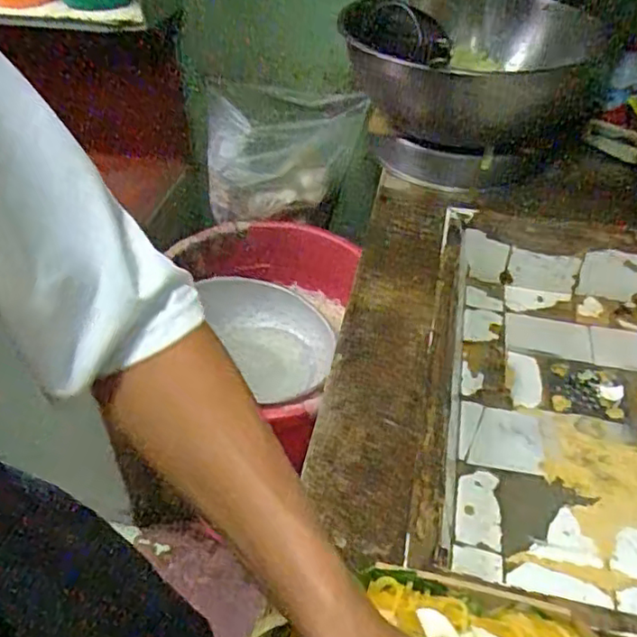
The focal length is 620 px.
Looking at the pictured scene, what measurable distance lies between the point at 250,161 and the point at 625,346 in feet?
2.561

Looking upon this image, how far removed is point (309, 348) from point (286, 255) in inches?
8.53

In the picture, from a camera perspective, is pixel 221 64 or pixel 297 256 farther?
pixel 297 256

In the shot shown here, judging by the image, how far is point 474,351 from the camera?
0.882m

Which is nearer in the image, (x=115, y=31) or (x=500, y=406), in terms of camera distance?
(x=500, y=406)

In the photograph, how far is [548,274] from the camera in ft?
3.168

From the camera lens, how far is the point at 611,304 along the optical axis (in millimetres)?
956

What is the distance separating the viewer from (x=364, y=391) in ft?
2.300

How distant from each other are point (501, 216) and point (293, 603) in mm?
777

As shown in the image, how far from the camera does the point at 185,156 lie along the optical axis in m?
1.296

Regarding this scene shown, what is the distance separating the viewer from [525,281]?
0.970m

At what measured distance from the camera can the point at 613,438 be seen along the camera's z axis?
78.0cm

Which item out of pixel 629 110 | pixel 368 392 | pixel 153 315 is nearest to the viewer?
pixel 153 315

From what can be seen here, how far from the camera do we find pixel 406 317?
78.8 cm

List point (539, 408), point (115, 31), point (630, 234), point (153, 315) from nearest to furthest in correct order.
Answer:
point (153, 315) < point (539, 408) < point (630, 234) < point (115, 31)

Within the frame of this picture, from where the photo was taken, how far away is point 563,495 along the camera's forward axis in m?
0.723

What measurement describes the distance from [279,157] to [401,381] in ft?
2.236

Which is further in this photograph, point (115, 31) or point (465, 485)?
point (115, 31)

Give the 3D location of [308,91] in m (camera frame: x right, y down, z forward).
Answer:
(-0.019, -0.415, 1.128)

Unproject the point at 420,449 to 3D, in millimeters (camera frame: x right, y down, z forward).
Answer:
(107, 137, 643)

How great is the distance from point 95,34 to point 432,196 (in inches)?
28.44

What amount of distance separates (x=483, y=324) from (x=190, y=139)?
723 mm

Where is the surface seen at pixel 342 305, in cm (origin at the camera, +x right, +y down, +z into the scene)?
(5.0, -2.7, 129.4)
